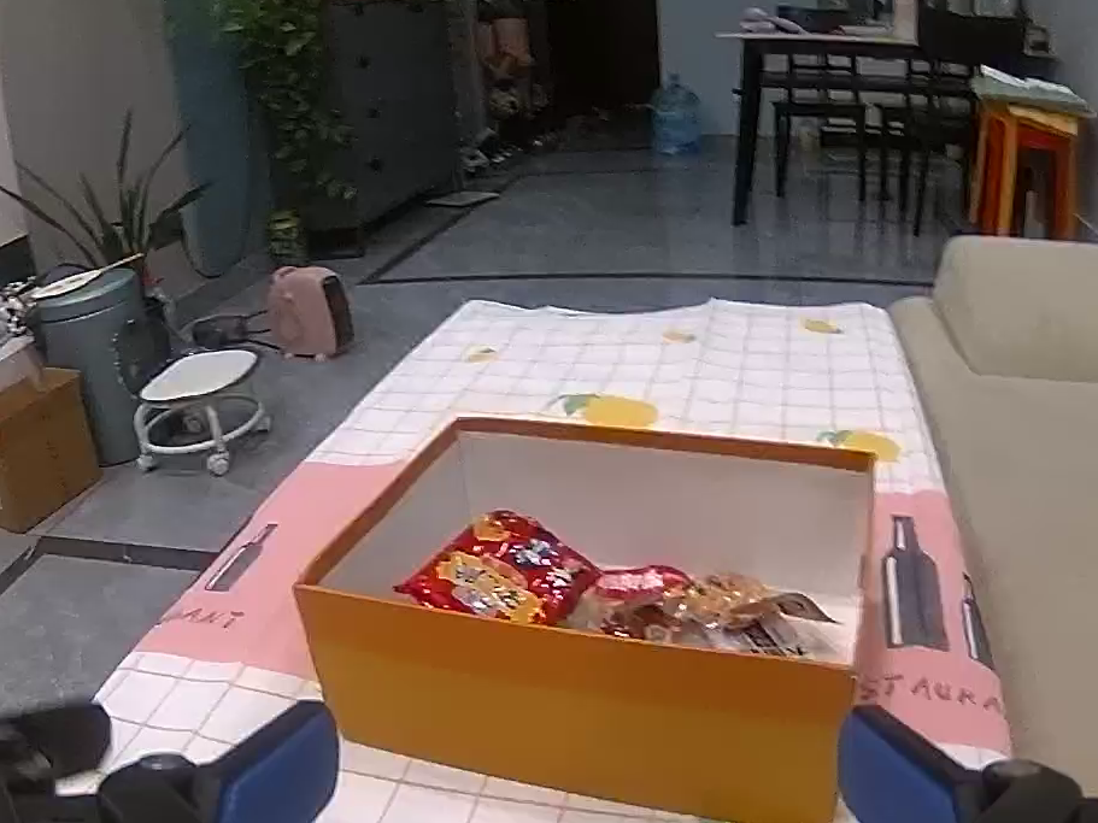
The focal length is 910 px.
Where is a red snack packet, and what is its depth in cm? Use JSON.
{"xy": [508, 565], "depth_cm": 54.8}
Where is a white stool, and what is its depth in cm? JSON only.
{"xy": [199, 381], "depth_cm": 172.0}
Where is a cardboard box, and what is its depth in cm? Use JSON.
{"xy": [715, 734], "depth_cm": 42.2}
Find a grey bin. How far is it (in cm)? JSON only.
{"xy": [99, 331], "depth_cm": 167.3}
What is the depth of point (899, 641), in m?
0.56
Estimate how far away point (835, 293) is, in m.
2.60
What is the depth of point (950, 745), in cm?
48.2
